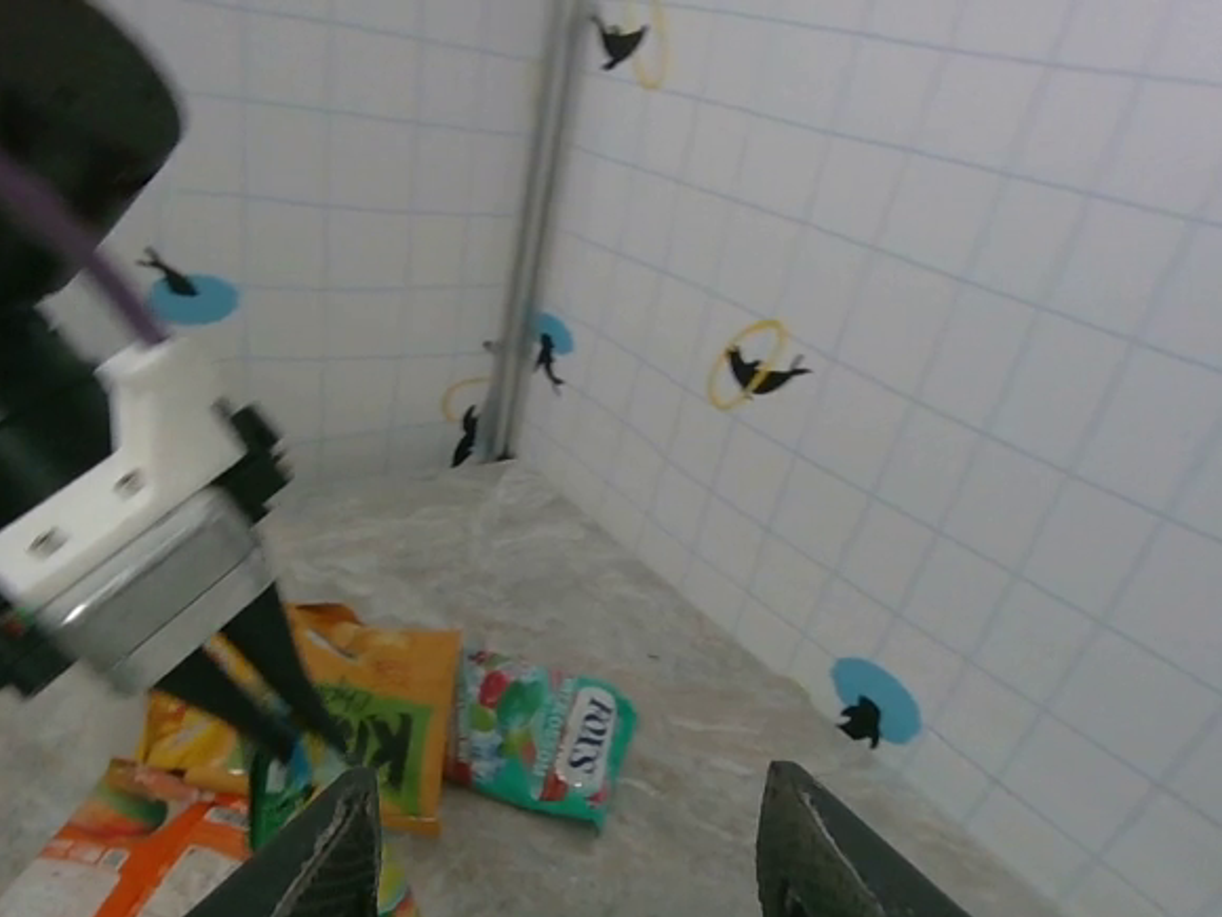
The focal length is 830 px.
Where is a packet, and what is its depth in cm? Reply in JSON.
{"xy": [540, 738], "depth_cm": 59.7}
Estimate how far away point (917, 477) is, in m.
0.643
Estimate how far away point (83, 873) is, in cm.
44.6
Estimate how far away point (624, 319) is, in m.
0.884
